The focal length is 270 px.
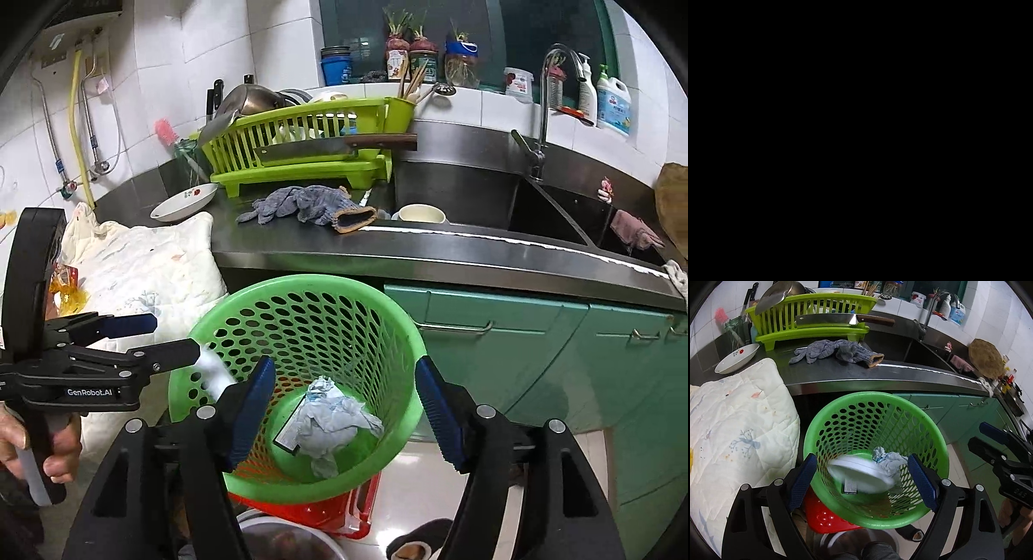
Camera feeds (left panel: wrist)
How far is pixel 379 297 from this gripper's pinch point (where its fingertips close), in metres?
0.176

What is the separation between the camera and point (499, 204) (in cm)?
63.5

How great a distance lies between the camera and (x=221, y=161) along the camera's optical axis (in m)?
0.478

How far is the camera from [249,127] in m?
0.412

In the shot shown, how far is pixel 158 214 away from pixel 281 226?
382 millimetres

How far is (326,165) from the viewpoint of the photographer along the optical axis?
435 millimetres

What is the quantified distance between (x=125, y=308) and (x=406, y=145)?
48.1 centimetres

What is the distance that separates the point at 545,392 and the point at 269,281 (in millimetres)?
593

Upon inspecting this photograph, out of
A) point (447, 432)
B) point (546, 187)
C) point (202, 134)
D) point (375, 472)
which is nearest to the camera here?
point (447, 432)

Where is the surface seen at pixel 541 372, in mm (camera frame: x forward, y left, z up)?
(382, -378, -151)

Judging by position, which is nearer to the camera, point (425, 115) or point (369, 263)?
point (369, 263)

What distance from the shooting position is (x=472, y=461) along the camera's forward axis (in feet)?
0.199

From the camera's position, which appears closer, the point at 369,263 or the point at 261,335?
the point at 369,263

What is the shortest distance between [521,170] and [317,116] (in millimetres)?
584

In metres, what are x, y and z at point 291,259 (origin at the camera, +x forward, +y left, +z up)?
(0.342, 0.069, 0.044)

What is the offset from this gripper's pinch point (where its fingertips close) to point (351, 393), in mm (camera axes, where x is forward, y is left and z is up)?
(323, -14, -144)

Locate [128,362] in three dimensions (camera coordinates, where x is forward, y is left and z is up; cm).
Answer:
(10.3, 11.4, -3.7)

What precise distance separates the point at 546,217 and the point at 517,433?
22.62 inches

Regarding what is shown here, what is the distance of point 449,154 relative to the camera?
2.010ft

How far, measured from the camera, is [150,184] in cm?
61.8

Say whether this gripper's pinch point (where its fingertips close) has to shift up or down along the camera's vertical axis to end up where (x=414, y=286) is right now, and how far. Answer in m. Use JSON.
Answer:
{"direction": "up", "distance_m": 0.045}

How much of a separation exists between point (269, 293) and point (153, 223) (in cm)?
45.7

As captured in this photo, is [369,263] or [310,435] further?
[310,435]

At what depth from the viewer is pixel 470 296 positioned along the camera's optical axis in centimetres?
31.5

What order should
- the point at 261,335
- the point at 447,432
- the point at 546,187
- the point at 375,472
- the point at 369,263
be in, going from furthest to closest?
1. the point at 546,187
2. the point at 261,335
3. the point at 369,263
4. the point at 375,472
5. the point at 447,432

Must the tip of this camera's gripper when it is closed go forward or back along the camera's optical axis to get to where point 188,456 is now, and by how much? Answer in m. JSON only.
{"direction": "back", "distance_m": 0.076}

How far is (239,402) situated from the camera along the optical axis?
8.2 cm
